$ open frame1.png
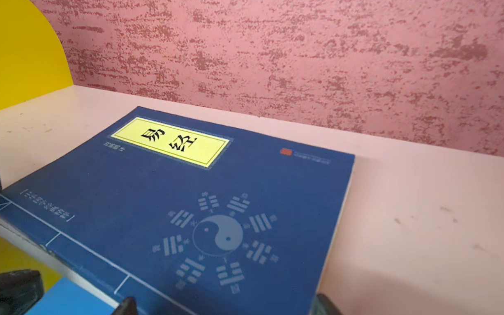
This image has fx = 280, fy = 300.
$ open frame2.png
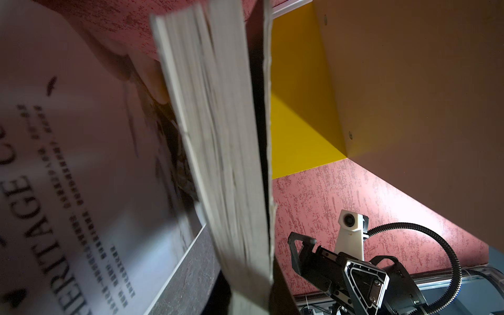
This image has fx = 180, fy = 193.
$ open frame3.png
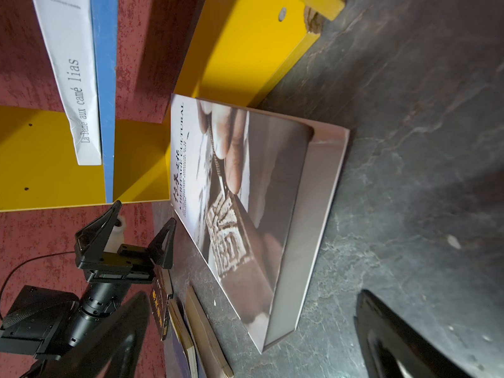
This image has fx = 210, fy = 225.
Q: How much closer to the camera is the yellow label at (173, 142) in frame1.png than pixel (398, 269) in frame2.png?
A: 115 mm.
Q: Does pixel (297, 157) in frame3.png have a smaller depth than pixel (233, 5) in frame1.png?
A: Yes.
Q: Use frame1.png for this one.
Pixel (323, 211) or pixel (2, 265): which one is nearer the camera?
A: Pixel (323, 211).
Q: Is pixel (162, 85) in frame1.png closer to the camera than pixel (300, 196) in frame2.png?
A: Yes.
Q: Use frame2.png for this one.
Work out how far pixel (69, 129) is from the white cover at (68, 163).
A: Roughly 17 mm.
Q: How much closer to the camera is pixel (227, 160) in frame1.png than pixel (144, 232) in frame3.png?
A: 660 mm.
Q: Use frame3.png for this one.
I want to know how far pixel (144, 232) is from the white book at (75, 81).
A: Roughly 778 mm.
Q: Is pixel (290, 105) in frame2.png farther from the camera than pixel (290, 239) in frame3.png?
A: Yes.
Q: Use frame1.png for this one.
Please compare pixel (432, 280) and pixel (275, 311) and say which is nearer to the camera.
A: Pixel (275, 311).
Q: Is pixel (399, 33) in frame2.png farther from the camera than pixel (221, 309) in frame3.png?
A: No.
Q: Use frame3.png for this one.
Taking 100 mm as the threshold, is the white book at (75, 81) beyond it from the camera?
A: Yes.
